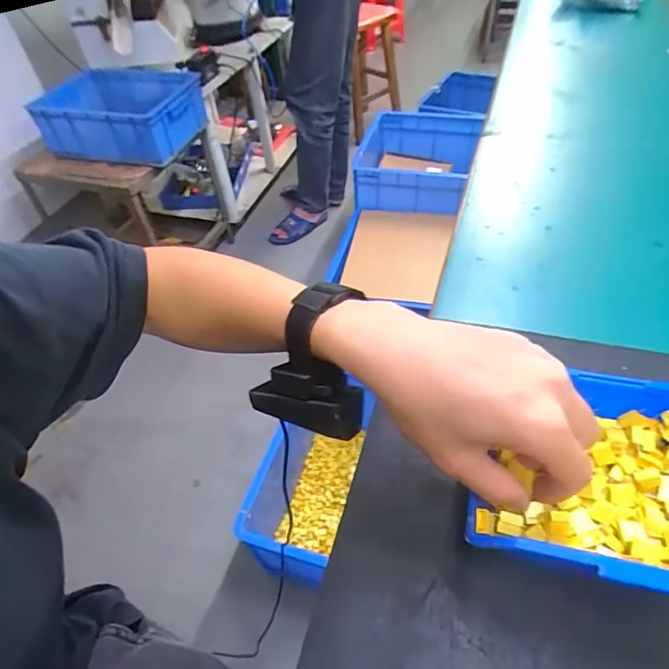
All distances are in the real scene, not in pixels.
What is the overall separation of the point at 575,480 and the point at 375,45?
185.9 centimetres

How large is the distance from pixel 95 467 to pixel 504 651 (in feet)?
3.566

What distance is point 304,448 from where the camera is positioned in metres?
1.093

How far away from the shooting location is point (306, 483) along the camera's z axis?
42.02 inches

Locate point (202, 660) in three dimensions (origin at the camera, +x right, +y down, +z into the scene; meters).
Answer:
(-0.113, 0.280, 0.397)

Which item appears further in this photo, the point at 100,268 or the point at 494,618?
the point at 100,268

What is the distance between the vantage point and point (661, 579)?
217mm

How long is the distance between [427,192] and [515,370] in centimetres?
114.0

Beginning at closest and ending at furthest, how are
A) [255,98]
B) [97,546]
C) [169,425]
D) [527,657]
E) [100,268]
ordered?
[527,657]
[100,268]
[97,546]
[169,425]
[255,98]

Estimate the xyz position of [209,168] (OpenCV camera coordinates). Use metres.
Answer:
(-0.394, -0.522, 1.452)

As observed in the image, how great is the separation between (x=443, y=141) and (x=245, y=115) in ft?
2.340

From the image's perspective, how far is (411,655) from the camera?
256mm

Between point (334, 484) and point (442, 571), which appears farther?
point (334, 484)

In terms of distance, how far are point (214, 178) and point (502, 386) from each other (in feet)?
4.652

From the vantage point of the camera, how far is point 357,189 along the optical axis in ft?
4.302

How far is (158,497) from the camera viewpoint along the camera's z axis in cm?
107.3

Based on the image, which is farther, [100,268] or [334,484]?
[334,484]

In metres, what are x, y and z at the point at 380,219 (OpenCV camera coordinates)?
(0.141, -0.351, 1.408)

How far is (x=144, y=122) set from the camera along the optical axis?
107.1 centimetres

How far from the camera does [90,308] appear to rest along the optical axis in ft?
0.965

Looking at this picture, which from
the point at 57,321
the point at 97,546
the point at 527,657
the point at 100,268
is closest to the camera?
the point at 527,657

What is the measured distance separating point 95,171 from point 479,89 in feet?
3.929

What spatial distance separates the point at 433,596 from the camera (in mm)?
273
